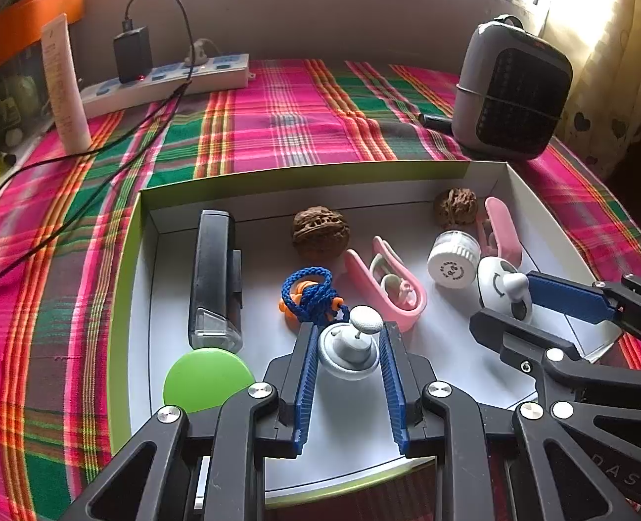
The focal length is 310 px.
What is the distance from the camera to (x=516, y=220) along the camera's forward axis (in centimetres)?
18.5

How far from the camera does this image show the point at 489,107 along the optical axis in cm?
21.2

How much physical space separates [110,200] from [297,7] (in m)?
0.435

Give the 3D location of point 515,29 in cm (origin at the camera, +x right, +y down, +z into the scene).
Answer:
(16.1, -19.9, 16.3)

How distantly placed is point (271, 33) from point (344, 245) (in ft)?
1.509

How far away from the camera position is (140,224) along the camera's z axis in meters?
0.137

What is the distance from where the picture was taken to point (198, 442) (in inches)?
2.61

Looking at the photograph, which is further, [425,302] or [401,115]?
[401,115]

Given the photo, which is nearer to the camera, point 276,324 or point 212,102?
point 276,324

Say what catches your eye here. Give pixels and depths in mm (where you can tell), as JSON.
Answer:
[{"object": "power strip", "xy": [165, 83], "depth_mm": 279}, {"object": "grey heater", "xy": [512, 86], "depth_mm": 193}, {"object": "pale tube", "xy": [67, 86]}, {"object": "white round jar", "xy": [452, 259], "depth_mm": 142}, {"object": "pink clip", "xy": [388, 286], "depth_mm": 142}, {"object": "green disc", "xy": [205, 378], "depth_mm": 91}]

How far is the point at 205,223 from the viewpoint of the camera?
13.9 centimetres

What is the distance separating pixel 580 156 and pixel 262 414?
0.881 meters

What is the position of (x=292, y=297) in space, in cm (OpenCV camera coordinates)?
(-1.2, 1.6, 13.1)

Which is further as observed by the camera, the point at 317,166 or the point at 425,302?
the point at 317,166

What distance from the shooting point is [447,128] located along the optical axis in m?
0.268

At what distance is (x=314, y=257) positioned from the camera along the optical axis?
0.152 metres

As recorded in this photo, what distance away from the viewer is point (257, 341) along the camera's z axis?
0.437ft

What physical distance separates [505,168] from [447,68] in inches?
18.07
